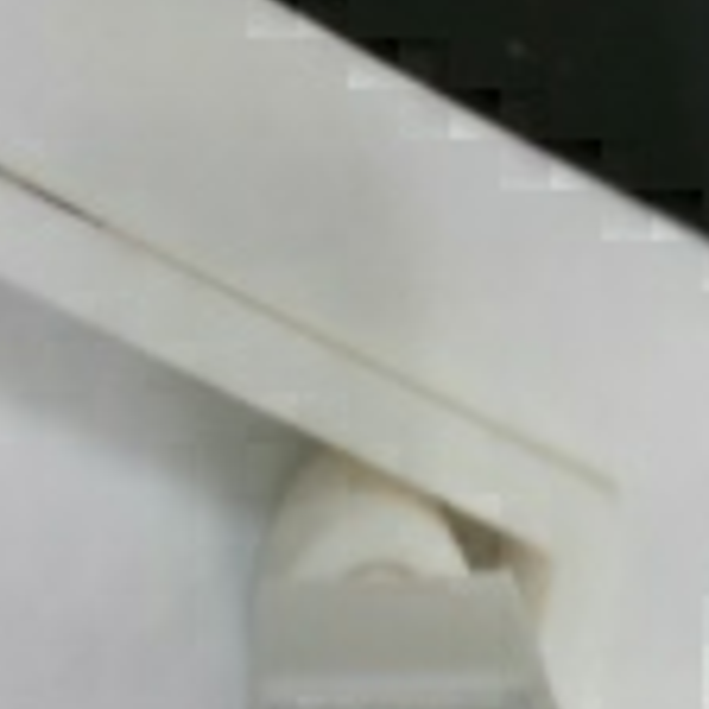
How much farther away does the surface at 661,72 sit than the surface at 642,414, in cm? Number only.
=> 2.4
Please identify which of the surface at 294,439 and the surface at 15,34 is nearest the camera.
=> surface at 15,34
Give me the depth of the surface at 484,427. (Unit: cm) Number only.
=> 13.2
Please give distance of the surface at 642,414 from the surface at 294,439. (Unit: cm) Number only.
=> 5.2
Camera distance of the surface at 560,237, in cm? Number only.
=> 13.0
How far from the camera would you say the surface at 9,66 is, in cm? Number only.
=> 12.2
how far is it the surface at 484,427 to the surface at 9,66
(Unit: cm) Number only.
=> 6.5
